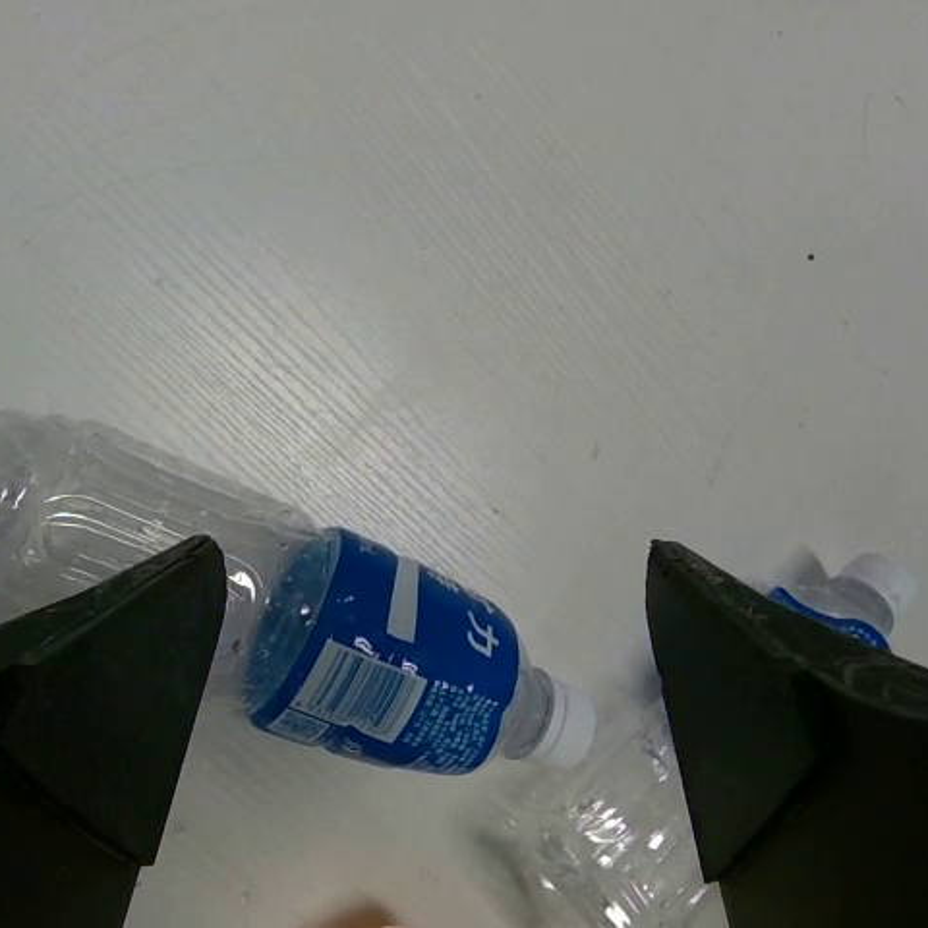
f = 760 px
### So how long's the white barcode located at <354, 691>, in m?
That's around 0.032 m.

### Set the gripper width for the white barcode located at <354, 691>: how wide is it, in m?
About 0.021 m across.

